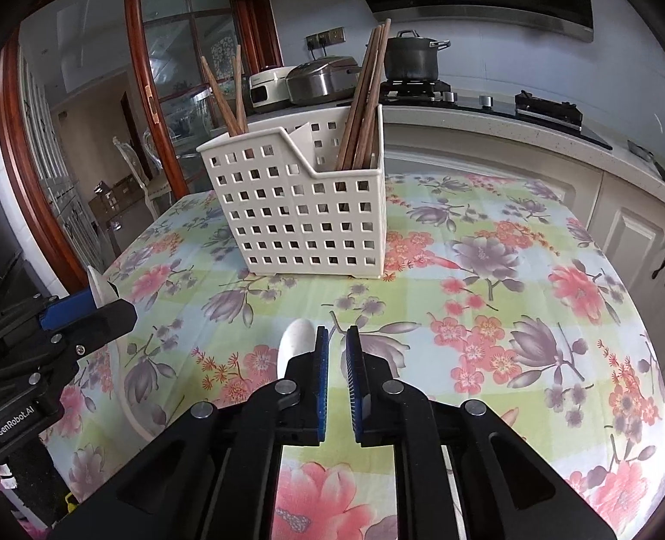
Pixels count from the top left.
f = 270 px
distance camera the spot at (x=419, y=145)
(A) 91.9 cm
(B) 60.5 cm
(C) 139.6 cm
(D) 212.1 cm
(B)

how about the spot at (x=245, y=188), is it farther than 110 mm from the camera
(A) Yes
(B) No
(A)

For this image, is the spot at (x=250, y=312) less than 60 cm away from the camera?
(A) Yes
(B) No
(A)

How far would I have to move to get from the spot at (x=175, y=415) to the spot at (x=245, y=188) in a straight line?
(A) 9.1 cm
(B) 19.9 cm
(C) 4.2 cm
(B)

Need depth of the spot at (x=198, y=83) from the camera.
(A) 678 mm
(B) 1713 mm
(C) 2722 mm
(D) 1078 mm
(D)

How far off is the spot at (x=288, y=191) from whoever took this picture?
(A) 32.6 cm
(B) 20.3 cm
(B)

